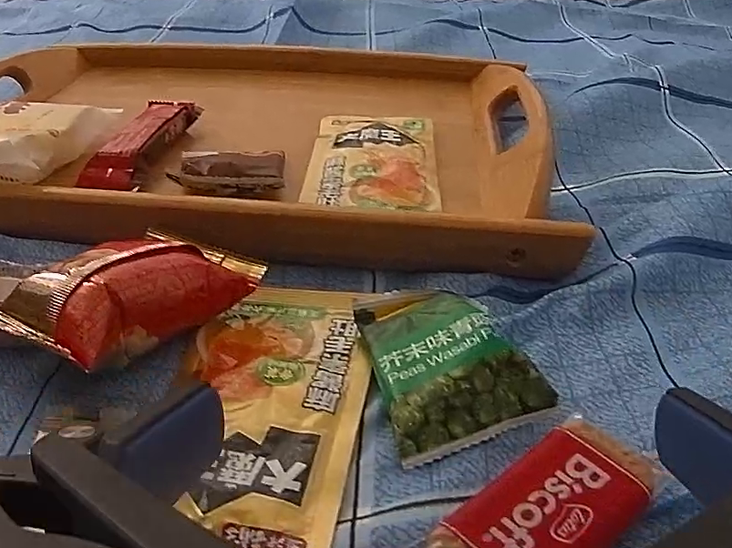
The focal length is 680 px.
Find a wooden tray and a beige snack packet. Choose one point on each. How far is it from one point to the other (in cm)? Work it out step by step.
Wooden tray: at (265, 97), depth ≈ 42.8 cm
Beige snack packet: at (366, 159), depth ≈ 33.8 cm
Difference across the image ≈ 9.3 cm
Depth difference = 42.8 − 33.8 = 9.0 cm
Total distance = √(difference across the image² + depth difference²) = √(9.3² + 9.0²) = 12.9 cm
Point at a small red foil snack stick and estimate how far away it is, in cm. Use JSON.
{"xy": [574, 492], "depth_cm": 16.6}
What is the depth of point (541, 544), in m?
0.153
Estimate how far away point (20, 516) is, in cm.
7.1
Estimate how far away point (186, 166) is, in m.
0.304
